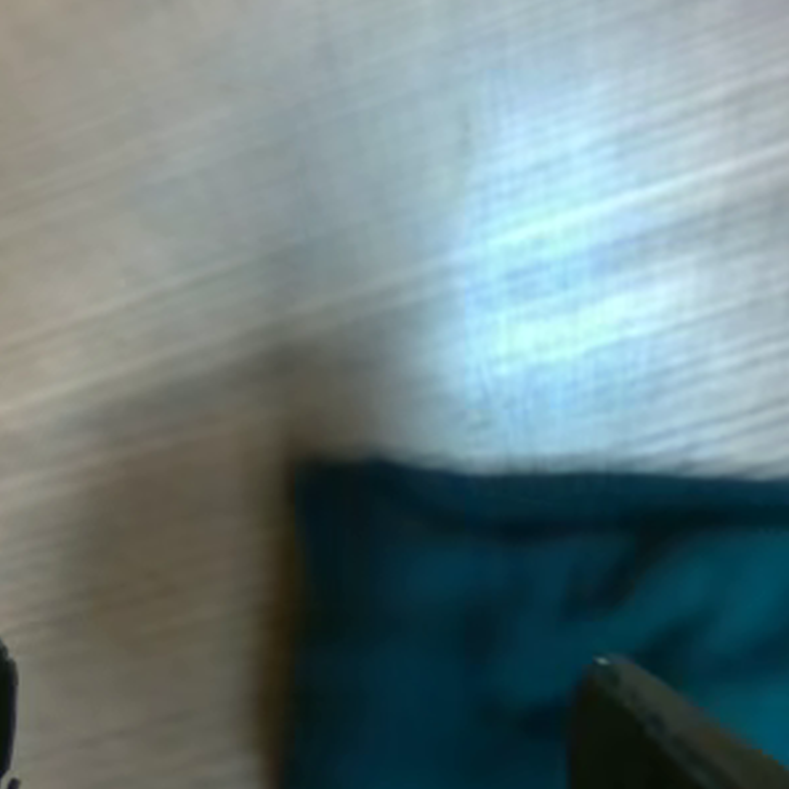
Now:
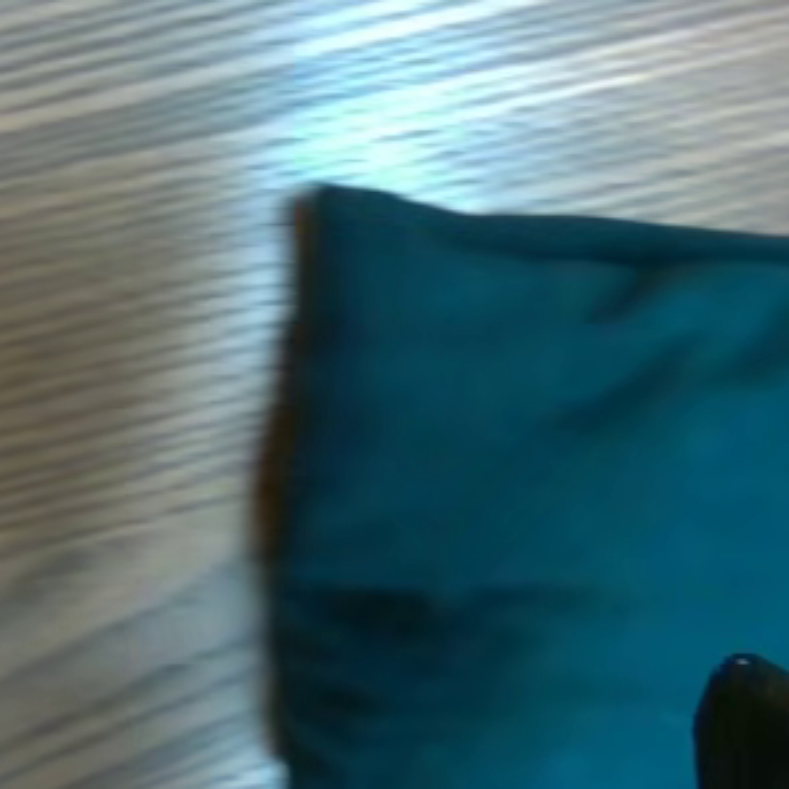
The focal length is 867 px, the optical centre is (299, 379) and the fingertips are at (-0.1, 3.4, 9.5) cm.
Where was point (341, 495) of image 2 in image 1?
[327, 786]
